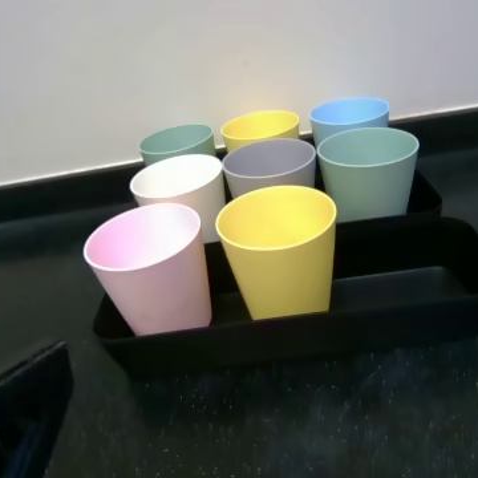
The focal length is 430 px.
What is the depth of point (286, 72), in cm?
44.0
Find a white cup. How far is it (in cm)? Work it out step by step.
Pixel: (162, 181)
Edge pixels: (136, 198), (225, 198)
Span in pixels = 225 - 136 = 89 px
Actual span: about 6.8 cm
Depth = focal length * actual span / span in pixels = 430 * 6.8 / 89 = 32.9 cm
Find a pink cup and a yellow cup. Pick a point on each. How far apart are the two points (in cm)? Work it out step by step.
Pink cup: pixel (150, 287), depth: about 25.5 cm
Yellow cup: pixel (275, 223), depth: about 30.0 cm
Difference in the image plane: about 8.6 cm
Depth difference = 30.0 - 25.5 = 4.5 cm
Straight-line distance = sqrt(difference in the image plane^2 + depth difference^2) = sqrt(8.6^2 + 4.5^2) = 9.7 cm
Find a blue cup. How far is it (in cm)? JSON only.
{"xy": [348, 108], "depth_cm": 41.7}
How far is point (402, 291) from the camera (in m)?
0.31
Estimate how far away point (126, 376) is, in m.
0.29
